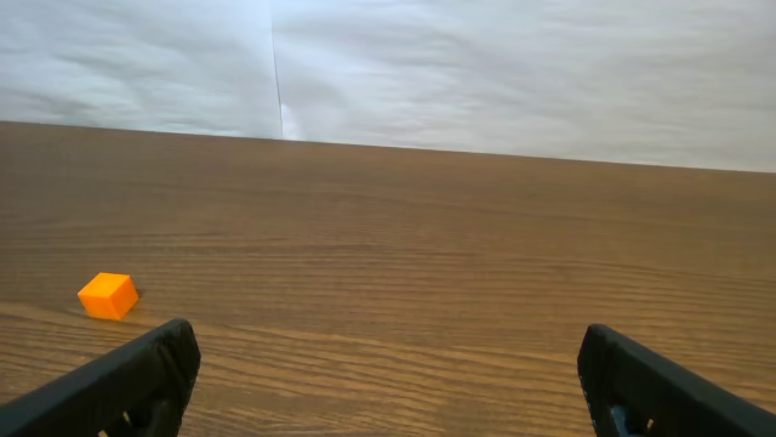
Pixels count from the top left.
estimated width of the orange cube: 0.044 meters
